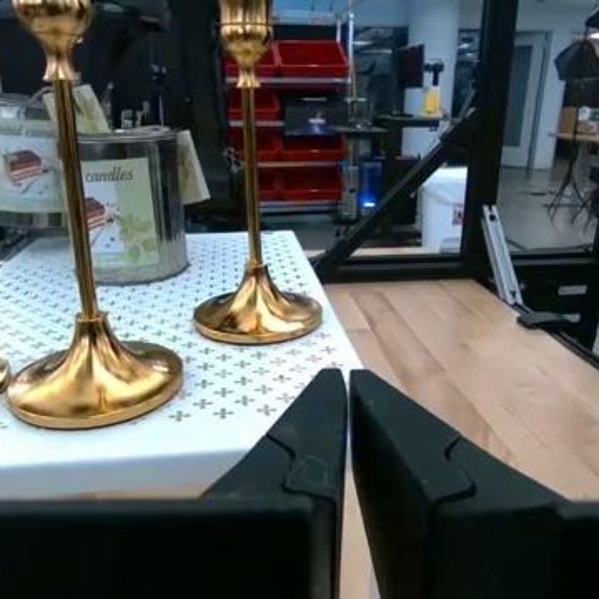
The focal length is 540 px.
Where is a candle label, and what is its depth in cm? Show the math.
Position in the image: (122, 227)
Opposite edges: (114, 160), (126, 264)
Span in the image = sqrt((126 - 114)**2 + (264 - 160)**2) = 105 px
Real span ~ 6.0 cm
Depth = focal length * real span / span in the image = 540 * 6.0 / 105 = 30.9 cm
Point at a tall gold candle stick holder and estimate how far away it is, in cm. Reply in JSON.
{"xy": [103, 381], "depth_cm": 19.7}
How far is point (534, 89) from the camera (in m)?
4.639
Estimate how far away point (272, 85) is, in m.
3.586
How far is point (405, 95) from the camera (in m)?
3.565
